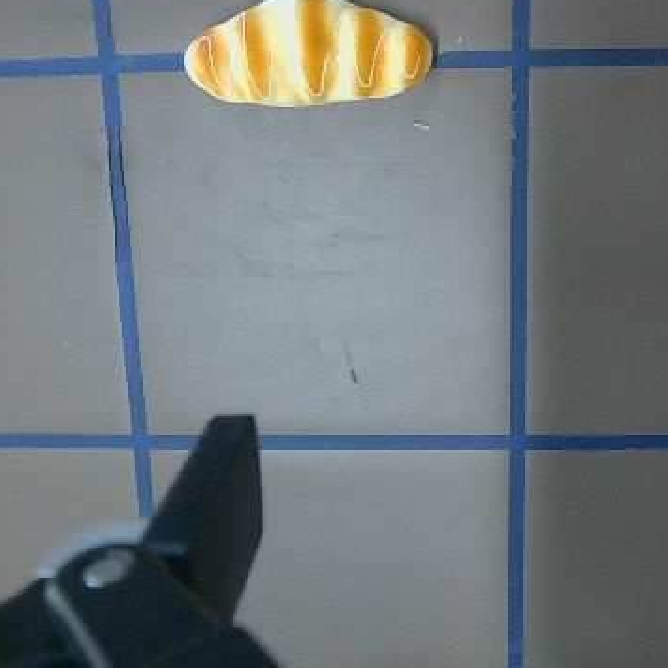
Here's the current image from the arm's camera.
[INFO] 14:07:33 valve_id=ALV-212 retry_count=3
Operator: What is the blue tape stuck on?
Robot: The blue tape is on the grey flat surface.
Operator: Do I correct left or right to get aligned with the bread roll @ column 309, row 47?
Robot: left
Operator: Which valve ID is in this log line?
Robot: The valve ID is ALV-212.
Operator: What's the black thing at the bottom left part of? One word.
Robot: Gripper
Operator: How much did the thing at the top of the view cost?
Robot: Can't tell from the photo.
